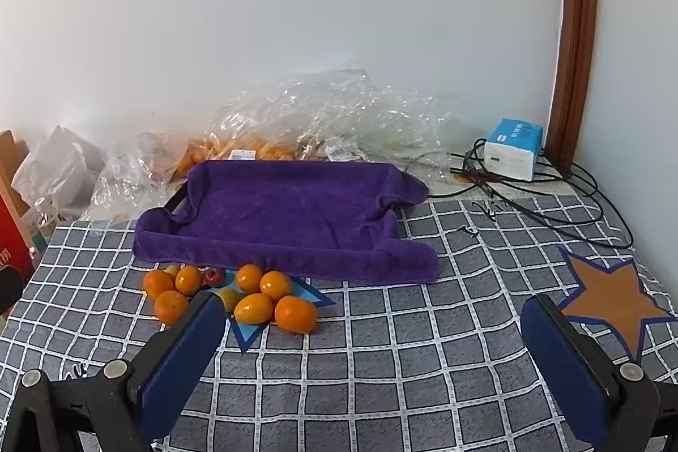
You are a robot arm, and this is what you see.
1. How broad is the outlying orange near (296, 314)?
It measures about 0.043 meters.
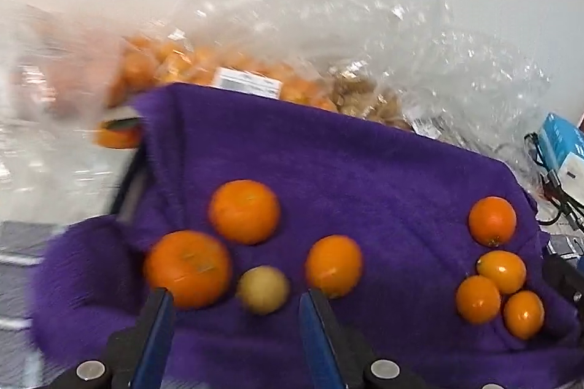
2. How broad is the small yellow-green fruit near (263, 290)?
It measures about 0.026 meters.
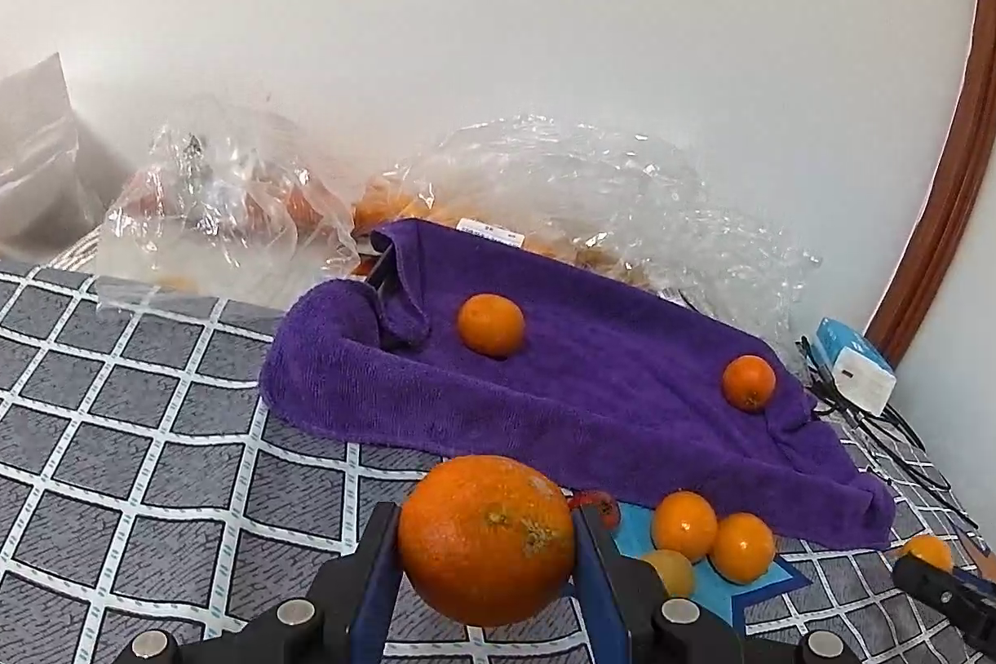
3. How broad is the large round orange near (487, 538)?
It measures about 0.038 meters.
